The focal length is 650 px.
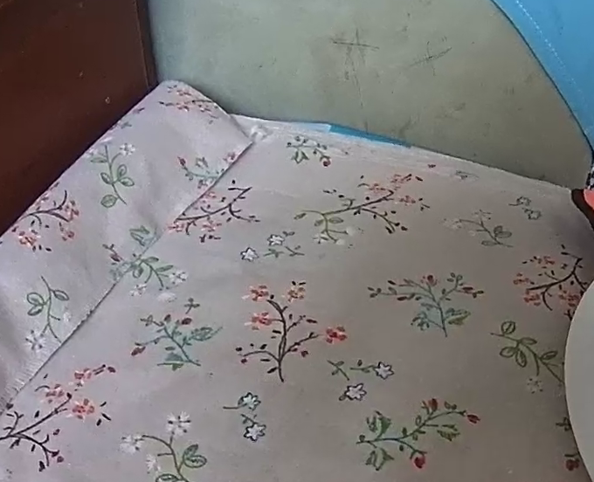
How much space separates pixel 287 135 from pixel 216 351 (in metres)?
0.18

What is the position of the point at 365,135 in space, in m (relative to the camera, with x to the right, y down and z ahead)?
(0.045, -0.071, 0.435)

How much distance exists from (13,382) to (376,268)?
192 mm

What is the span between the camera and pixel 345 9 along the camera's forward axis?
397 millimetres

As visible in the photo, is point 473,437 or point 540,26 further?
point 540,26

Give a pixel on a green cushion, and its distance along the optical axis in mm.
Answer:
(334, 28), 408 mm

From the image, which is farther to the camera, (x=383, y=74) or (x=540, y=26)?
(x=383, y=74)

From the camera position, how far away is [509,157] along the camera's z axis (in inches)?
16.44

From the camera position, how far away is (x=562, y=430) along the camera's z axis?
0.26m

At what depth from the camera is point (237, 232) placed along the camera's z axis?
368 millimetres

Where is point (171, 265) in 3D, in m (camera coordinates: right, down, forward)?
(-0.068, 0.012, 0.351)

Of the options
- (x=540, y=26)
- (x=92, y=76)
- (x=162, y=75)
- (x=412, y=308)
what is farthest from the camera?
(x=162, y=75)

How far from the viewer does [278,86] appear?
1.476 ft

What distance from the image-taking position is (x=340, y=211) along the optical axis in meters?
0.38

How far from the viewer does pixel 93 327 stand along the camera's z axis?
314mm

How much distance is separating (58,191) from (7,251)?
0.155ft

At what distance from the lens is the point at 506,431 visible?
0.859ft

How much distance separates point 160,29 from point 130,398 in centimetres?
28.3
